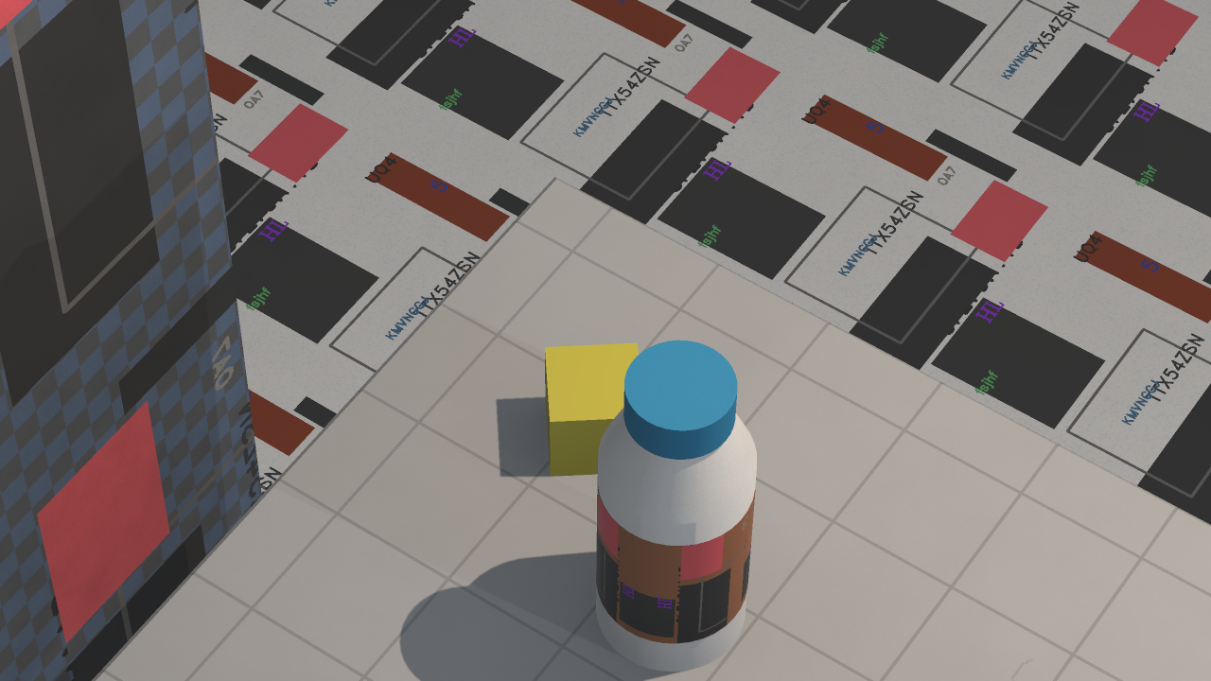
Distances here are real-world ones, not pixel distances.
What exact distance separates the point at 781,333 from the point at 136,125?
25.8cm

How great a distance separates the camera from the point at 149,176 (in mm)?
1159

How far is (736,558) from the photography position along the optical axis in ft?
2.976

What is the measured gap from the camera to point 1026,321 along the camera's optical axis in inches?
86.31

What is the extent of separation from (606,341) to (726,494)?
141mm

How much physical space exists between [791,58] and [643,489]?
1484 millimetres

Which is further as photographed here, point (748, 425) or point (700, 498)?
point (748, 425)

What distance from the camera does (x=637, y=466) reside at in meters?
0.875

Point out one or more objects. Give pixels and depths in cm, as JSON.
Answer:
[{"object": "bottle", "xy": [675, 511], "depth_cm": 87.8}]

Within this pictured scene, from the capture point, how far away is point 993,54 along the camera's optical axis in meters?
2.340

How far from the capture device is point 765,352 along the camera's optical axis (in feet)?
3.312

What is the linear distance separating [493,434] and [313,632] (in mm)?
87

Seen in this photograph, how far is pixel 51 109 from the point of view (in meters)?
1.082

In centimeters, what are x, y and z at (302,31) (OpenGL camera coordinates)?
(-21.7, 22.1, -234.8)

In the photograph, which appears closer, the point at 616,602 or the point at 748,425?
the point at 616,602

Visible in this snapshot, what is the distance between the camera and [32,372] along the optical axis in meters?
1.153

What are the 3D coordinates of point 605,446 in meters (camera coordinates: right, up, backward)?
(0.000, -0.029, -0.889)

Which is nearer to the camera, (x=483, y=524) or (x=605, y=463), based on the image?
(x=605, y=463)
